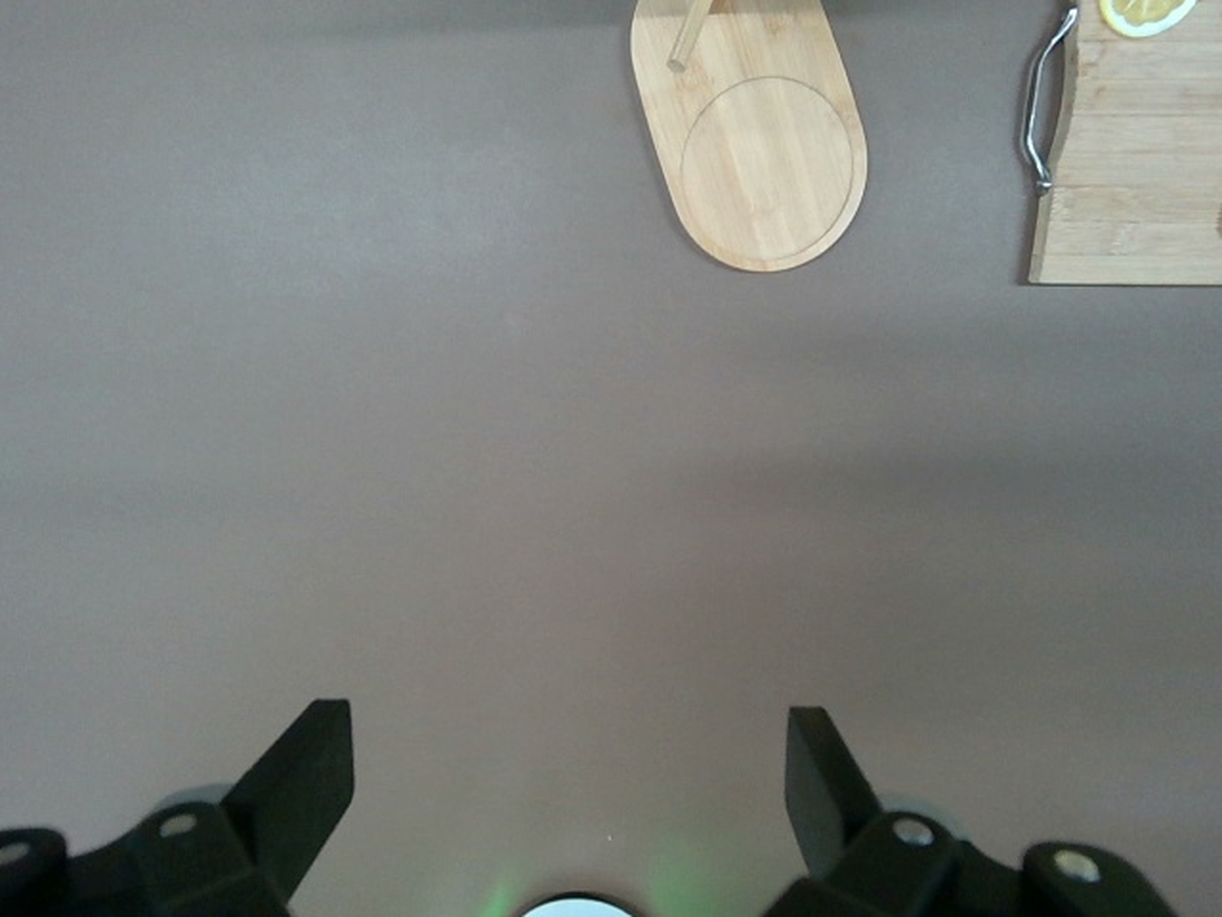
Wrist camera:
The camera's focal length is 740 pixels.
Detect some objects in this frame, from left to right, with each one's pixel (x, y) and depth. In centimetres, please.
1. wooden cutting board: [760, 148], 50.9 cm
2. wooden cutting board: [1135, 197], 50.6 cm

